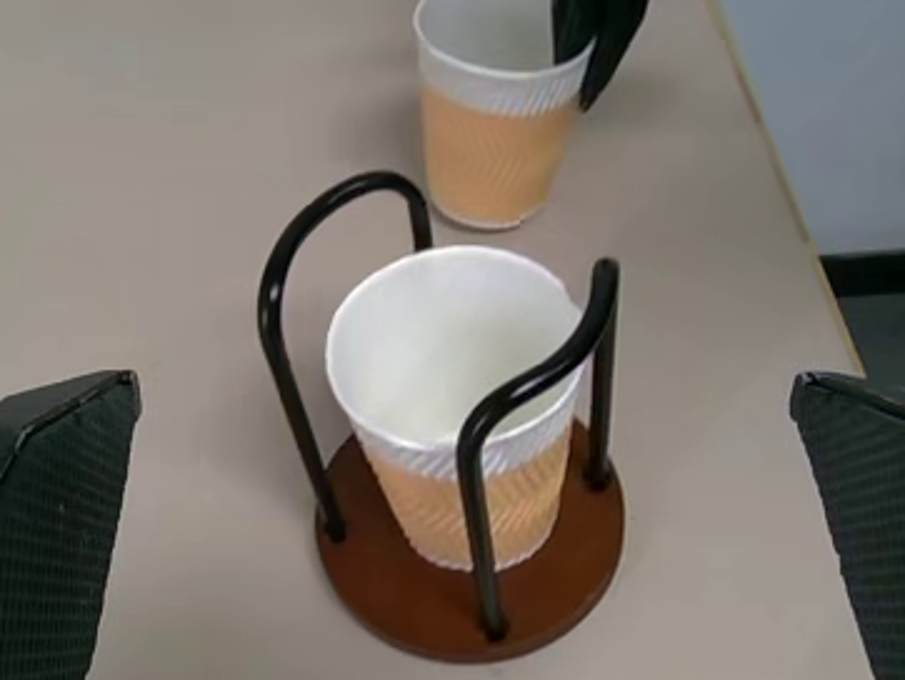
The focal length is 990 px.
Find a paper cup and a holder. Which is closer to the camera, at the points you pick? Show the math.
Paper cup: pixel (496, 93), depth ≈ 35.9 cm
Holder: pixel (496, 613), depth ≈ 28.8 cm
Comparison: 28.8 < 35.9
Closer: holder
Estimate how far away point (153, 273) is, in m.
0.437
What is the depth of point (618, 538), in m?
0.318
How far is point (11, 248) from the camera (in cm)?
46.5
